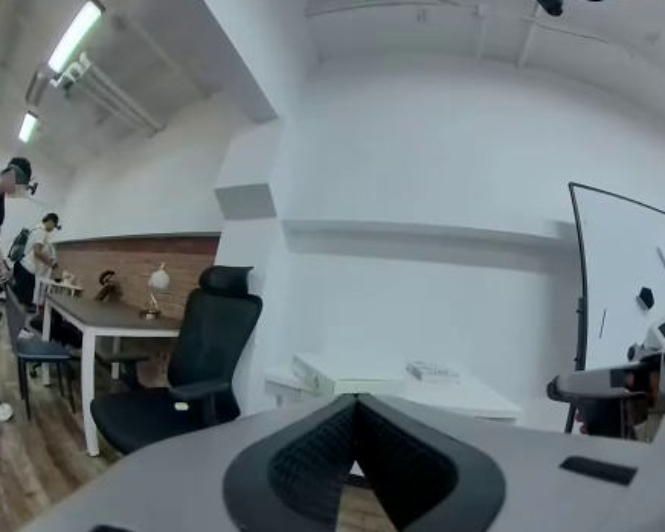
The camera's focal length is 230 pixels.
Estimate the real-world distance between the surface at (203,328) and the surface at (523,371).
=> ~168.8cm
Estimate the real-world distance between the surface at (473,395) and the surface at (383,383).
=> ~38.3cm
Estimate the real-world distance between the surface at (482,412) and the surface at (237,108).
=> ~266.9cm
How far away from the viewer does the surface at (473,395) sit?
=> ~62.1cm
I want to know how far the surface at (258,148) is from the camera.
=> ~131.4cm
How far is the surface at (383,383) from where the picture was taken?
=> ~52.4cm
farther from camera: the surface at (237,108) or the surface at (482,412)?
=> The surface at (237,108)
